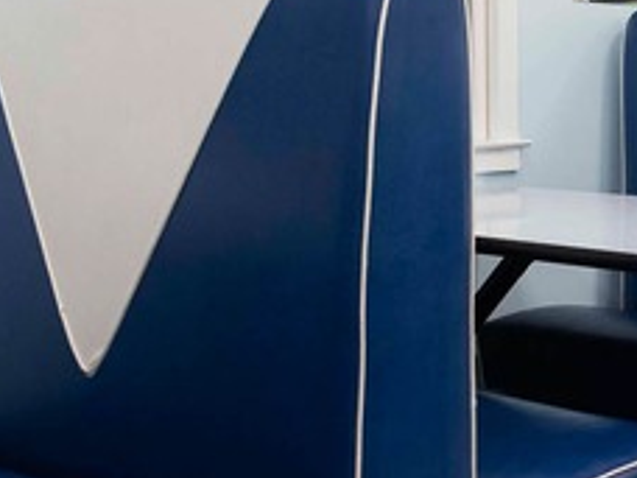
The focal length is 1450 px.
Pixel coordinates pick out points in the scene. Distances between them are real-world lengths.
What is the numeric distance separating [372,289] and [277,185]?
0.18m

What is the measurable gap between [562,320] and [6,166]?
1.41 m

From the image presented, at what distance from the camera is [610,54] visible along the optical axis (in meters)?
3.79

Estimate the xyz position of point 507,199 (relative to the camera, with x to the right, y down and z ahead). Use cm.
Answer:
(40, -8, 311)

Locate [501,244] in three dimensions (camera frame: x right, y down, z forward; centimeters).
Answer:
(30, 1, 240)

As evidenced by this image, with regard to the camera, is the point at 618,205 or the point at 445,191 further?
the point at 618,205

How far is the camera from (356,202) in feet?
5.61

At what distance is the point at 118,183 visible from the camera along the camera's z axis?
2055 mm

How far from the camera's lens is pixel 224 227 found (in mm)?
1867

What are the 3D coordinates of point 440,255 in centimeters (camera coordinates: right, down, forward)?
(15, 2, 176)

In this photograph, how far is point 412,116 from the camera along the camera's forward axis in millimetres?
1732

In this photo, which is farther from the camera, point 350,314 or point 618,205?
point 618,205

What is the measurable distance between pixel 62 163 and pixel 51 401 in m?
0.33

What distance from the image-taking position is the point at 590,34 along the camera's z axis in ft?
12.3

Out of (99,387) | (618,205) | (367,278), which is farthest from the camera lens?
(618,205)

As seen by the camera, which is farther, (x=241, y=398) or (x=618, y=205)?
(x=618, y=205)

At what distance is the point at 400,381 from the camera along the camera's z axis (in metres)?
1.74

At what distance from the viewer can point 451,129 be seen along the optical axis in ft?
5.82

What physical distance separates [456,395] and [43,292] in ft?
2.29

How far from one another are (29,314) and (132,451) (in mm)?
333

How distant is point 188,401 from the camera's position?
1922 mm

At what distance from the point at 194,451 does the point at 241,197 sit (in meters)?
0.33

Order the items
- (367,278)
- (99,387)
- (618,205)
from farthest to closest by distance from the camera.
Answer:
(618,205)
(99,387)
(367,278)
